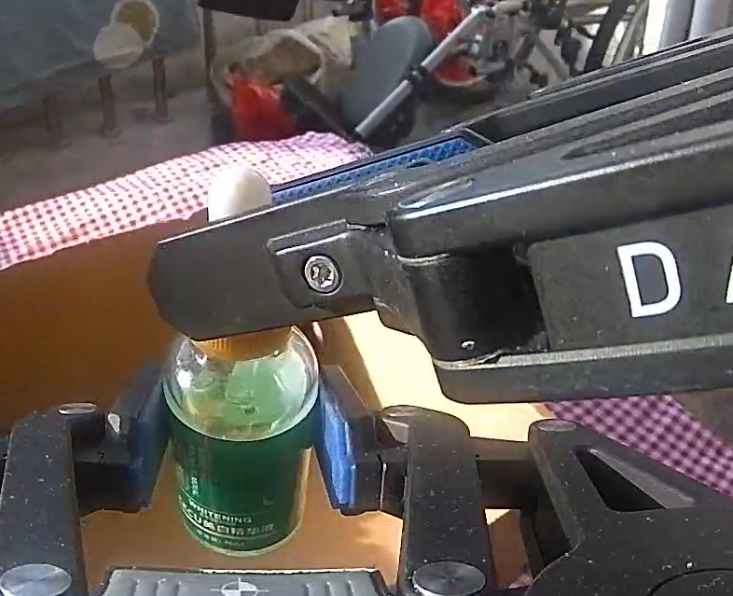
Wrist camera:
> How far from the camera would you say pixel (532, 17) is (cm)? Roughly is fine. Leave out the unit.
111
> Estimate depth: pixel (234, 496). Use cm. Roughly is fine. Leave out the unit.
13
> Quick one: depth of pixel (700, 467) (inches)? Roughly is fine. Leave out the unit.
14
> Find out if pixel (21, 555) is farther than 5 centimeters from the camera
yes
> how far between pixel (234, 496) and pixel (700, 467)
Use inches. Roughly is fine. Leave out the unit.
13
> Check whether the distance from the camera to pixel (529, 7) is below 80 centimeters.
no
